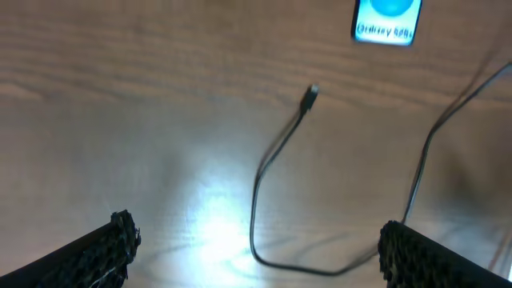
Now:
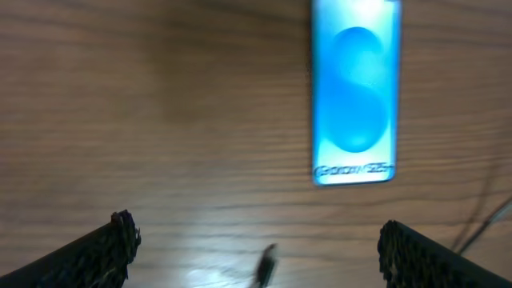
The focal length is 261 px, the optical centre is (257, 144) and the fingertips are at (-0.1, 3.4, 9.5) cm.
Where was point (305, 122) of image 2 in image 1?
out of view
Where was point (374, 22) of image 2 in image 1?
out of view
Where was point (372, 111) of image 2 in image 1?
out of view
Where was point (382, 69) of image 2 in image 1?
out of view
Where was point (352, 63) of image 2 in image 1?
out of view
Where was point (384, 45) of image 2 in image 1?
out of view
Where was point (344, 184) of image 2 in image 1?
[375, 43]
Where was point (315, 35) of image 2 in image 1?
out of view
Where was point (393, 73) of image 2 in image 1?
out of view
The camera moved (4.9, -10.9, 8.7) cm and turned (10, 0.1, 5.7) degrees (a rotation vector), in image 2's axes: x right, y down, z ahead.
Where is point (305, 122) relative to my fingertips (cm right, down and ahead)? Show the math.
In image 1: out of view, so can't triangulate
Estimated depth ≈ 21.7 cm
Right of the camera = (x - centre x) · depth / focal length = (305 - 257) · 21.7 / 261 = 4.0 cm
Down from the camera = (y - centre y) · depth / focal length = (122 - 144) · 21.7 / 261 = -1.8 cm
Offset = (right, down, depth) - fingertips = (4.0, -1.8, 21.7) - (-0.1, 3.4, 9.5) = (4.1, -5.2, 12.2) cm
Is that point where the fingertips would close? no
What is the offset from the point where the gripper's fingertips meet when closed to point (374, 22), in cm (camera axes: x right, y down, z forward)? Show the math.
In image 1: out of view, so can't triangulate
Estimated depth ≈ 20.7 cm
Right of the camera ≈ 9.4 cm
Down from the camera ≈ -9.8 cm
Offset = (right, down, depth) - fingertips = (9.4, -9.8, 20.7) - (-0.1, 3.4, 9.5) = (9.5, -13.2, 11.2) cm
Is that point where the fingertips would close? no
